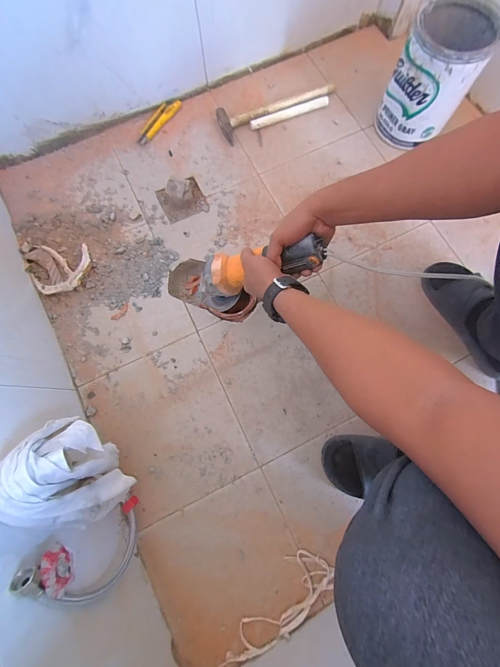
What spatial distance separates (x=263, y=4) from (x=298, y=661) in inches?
51.29

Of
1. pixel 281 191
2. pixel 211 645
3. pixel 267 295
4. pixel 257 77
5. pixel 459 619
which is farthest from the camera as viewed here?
pixel 257 77

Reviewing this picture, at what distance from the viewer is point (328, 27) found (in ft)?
2.612

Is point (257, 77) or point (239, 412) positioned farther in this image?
point (257, 77)

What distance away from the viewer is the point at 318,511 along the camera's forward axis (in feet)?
1.741

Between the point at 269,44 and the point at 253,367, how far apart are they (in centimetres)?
85.8

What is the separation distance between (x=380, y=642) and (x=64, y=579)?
0.347 metres

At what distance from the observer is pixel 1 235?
0.653m

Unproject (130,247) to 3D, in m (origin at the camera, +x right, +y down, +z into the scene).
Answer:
(-0.280, -0.200, 0.670)

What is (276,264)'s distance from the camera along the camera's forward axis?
17.82 inches

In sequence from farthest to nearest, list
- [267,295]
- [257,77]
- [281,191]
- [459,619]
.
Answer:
[257,77]
[281,191]
[267,295]
[459,619]

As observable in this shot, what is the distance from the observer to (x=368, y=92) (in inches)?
31.73

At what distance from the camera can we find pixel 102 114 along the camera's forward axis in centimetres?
74.7

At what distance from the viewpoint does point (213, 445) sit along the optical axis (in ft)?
1.844

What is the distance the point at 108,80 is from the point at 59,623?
1.014m

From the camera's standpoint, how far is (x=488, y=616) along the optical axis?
14.5cm

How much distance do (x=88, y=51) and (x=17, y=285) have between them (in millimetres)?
532

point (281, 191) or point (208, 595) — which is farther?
point (281, 191)

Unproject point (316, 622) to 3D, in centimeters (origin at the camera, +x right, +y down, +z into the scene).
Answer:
(11.0, 48.1, 47.6)

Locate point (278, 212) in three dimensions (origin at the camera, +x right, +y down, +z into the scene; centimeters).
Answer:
(6.7, -28.9, 68.7)

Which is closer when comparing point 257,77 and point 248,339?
point 248,339

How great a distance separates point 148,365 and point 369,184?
50.5cm

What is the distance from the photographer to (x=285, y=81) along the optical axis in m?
0.784
